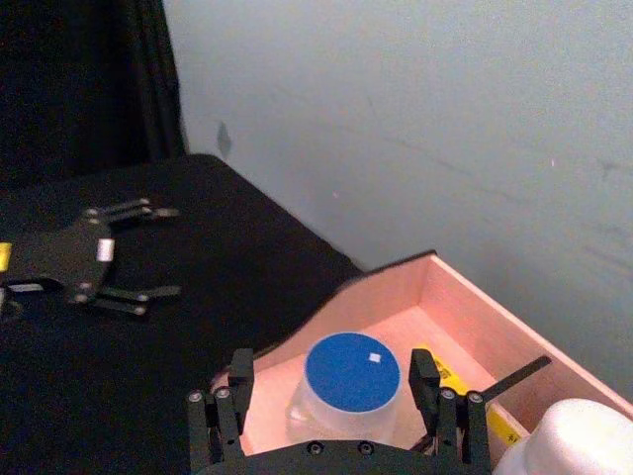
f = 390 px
Set the gripper width for the blue lid at pixel [352, 371]: how wide is it? I need it in centimeters. Number only.
4.9
distance from the yellow label at pixel [496, 418] to the blue lid at pixel [352, 371]? I need it in centimeters. Number only.
8.3
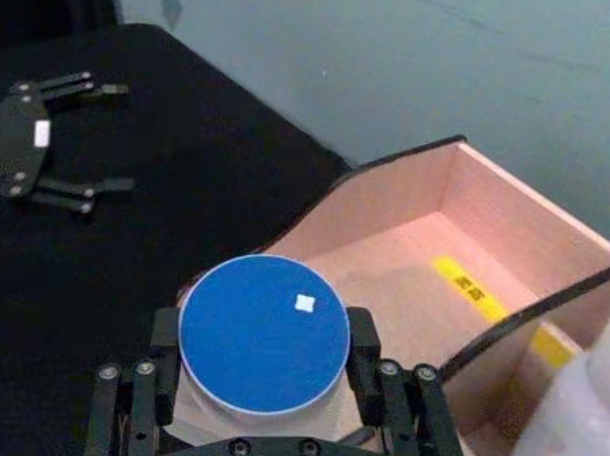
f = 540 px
distance from the blue lid at pixel [264, 331] to the white bottle at pixel [602, 429]? I need it in centimeters. Number only.
10.5
